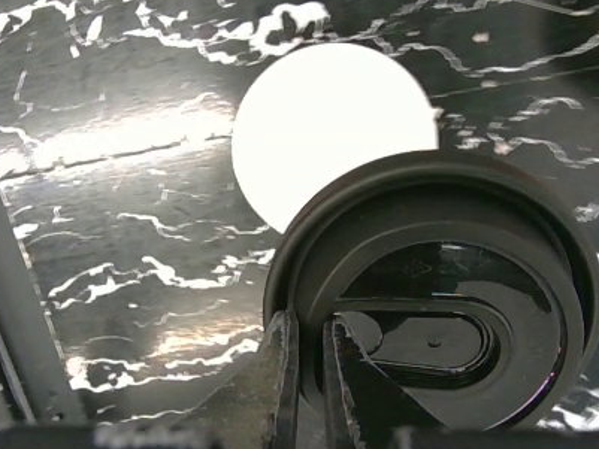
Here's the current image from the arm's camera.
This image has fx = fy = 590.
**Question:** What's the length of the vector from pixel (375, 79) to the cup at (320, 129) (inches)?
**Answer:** 1.2 inches

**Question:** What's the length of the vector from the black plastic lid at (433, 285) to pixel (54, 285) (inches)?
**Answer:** 11.4 inches

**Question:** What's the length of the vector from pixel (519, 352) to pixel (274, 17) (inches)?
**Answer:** 9.7 inches

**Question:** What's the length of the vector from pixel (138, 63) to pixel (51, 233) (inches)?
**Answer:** 4.5 inches

